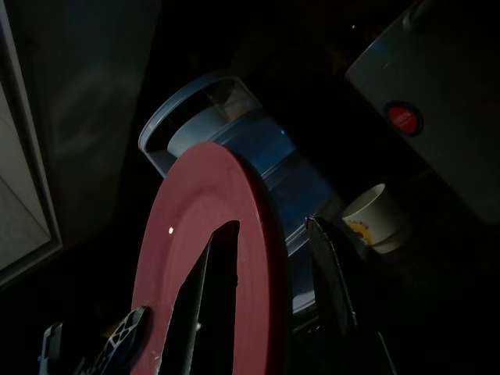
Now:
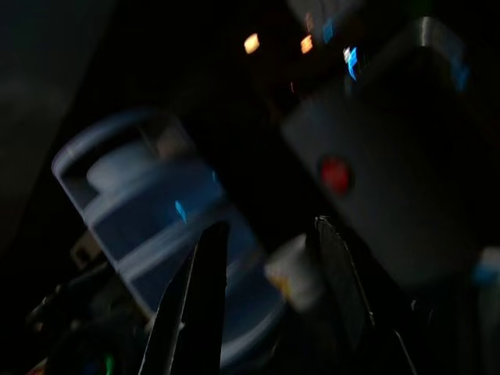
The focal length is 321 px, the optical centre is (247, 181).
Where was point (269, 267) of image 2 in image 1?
[347, 219]
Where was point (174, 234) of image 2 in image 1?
hidden
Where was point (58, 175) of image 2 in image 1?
[143, 149]
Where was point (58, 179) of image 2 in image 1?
[144, 152]
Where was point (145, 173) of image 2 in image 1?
[217, 138]
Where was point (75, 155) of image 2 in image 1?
[154, 128]
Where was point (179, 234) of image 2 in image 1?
hidden
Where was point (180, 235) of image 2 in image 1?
hidden
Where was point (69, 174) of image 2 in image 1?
[151, 147]
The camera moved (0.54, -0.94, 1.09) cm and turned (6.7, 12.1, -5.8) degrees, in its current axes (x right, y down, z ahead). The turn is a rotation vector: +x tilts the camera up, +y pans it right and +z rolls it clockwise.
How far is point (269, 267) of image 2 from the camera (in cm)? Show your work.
In image 1: (347, 219)
Lens distortion: small
Without the rotation = (347, 219) rotated by (-6.7, -12.1, 5.8) degrees = (272, 262)
Disparity in y = 262 - 267 = -5 px, too small to triangulate
Depth by eye ≈ 51.4 cm
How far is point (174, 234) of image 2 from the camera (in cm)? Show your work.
In image 1: hidden, so can't triangulate
Depth by eye ≈ 52.9 cm
